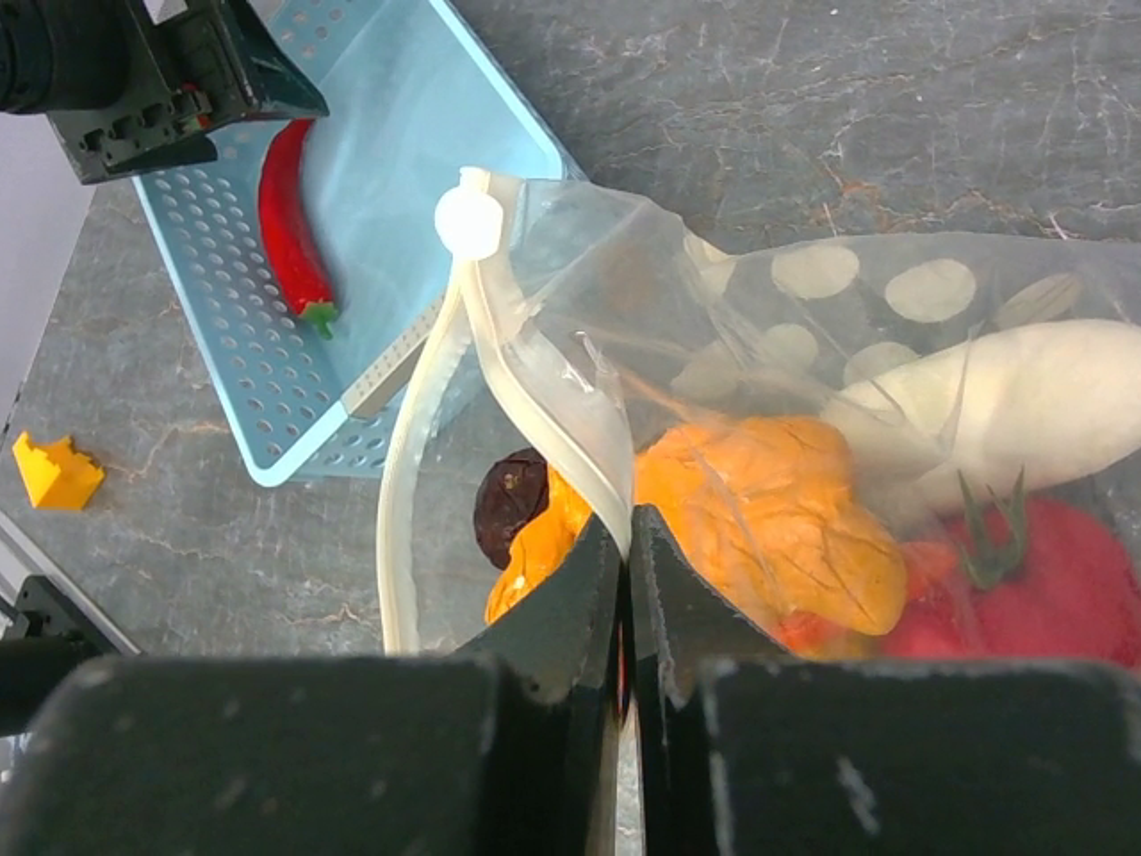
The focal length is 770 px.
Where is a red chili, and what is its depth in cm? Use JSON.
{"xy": [295, 254], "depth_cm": 45.9}
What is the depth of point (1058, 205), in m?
0.294
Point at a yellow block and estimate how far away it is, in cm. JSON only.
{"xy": [57, 471], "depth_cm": 55.0}
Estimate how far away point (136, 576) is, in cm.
53.2
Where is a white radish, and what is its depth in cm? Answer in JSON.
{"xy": [1050, 396], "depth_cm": 23.0}
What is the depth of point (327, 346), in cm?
46.7
